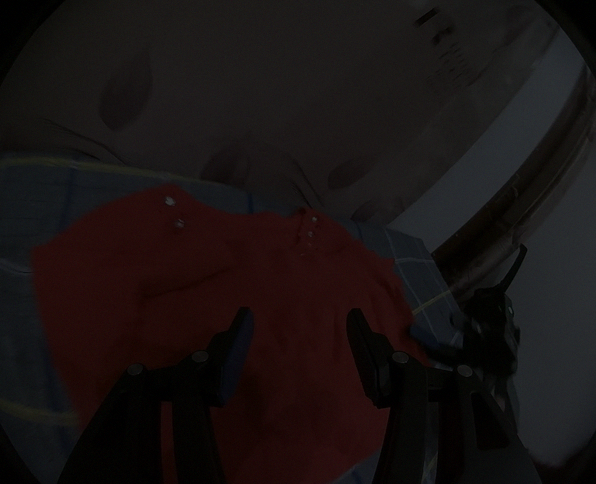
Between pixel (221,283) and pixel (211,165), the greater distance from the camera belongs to pixel (211,165).
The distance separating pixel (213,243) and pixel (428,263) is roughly 593 mm.
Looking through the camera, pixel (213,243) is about 203 mm away.
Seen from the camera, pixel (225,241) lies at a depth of 214 mm.
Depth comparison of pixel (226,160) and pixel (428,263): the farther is pixel (428,263).
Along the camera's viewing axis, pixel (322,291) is 236 mm out.
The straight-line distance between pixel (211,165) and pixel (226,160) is 20 mm.
